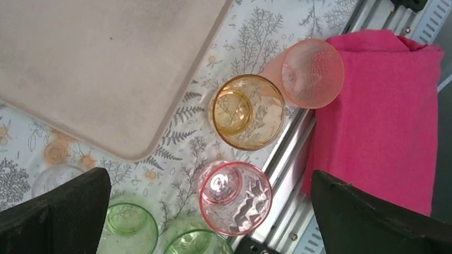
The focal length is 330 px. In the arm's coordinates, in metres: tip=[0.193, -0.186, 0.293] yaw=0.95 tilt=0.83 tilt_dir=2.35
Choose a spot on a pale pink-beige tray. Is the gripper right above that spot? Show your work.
Pale pink-beige tray: at (86, 30)
Going straight down, the gripper lands at: (171, 136)
Offset right in the image ≈ -0.104 m
Offset up in the image ≈ 0.133 m
Image right, in the arm's axes = (cos(yaw), sin(yaw)) = (cos(0.95), sin(0.95)) = (0.582, 0.813)
Image up, in the arm's axes = (-sin(yaw), cos(yaw)) = (-0.813, 0.582)
Move = offset right × image right + offset up × image up = -0.104 × (0.582, 0.813) + 0.133 × (-0.813, 0.582) = (-0.169, -0.007) m
Goal = tip + move = (0.193, -0.186) + (-0.169, -0.007) = (0.024, -0.193) m
Distance to move = √((-0.169)² + (-0.007)²) = 0.169 m
Lined up (within 0.02 m)? 0.169 ≥ 0.02, so no
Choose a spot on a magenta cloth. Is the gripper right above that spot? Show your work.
Magenta cloth: at (374, 136)
Going straight down, the gripper lands at: (171, 136)
Offset right in the image ≈ 0.266 m
Offset up in the image ≈ 0.000 m
Image right, in the arm's axes = (cos(yaw), sin(yaw)) = (cos(0.95), sin(0.95)) = (0.582, 0.813)
Image up, in the arm's axes = (-sin(yaw), cos(yaw)) = (-0.813, 0.582)
Move = offset right × image right + offset up × image up = 0.266 × (0.582, 0.813) + 0.000 × (-0.813, 0.582) = (0.155, 0.216) m
Goal = tip + move = (0.193, -0.186) + (0.155, 0.216) = (0.348, 0.030) m
Distance to move = √(0.155² + 0.216²) = 0.266 m
Lined up (within 0.02 m)? 0.266 ≥ 0.02, so no
